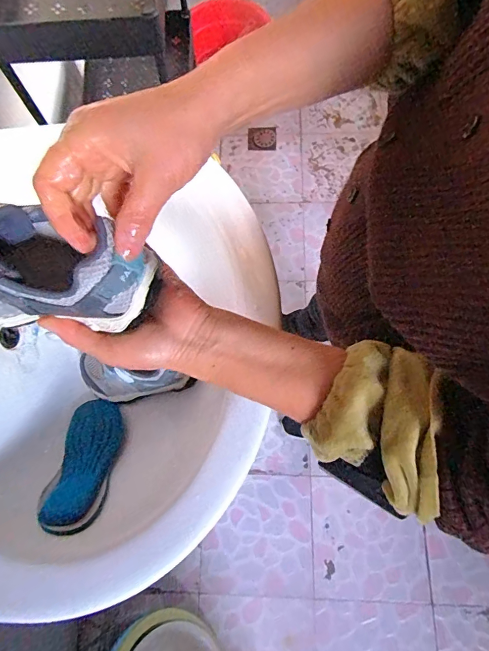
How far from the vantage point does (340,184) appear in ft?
4.33

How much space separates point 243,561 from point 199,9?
1620mm

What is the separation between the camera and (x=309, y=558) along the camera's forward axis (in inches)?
40.17

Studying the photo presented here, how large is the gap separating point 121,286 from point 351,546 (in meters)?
1.05

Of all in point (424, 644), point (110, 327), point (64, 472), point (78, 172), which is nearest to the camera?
point (78, 172)

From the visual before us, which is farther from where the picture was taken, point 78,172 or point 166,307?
point 166,307

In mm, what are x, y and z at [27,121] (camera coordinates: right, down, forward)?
(-359, -336, 650)

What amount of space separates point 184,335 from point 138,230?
81 millimetres

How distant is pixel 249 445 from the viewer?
0.35 meters

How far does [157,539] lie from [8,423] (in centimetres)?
24.2

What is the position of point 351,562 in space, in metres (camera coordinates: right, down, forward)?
(0.278, 0.614, 1.020)

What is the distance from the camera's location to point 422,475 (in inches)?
8.42

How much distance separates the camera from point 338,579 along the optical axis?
1011mm

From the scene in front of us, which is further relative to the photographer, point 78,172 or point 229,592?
point 229,592

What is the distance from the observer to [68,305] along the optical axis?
0.24m

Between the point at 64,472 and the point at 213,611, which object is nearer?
the point at 64,472

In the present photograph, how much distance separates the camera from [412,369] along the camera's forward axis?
0.24 meters

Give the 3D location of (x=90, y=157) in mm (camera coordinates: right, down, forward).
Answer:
(-84, -91, 213)

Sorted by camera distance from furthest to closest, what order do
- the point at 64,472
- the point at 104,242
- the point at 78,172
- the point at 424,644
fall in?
the point at 424,644 > the point at 64,472 > the point at 104,242 > the point at 78,172

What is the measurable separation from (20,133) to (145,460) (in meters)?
0.43

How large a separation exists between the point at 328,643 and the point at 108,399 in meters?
0.91

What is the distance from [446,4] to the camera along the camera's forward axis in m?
0.21

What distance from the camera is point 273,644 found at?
99.1 centimetres
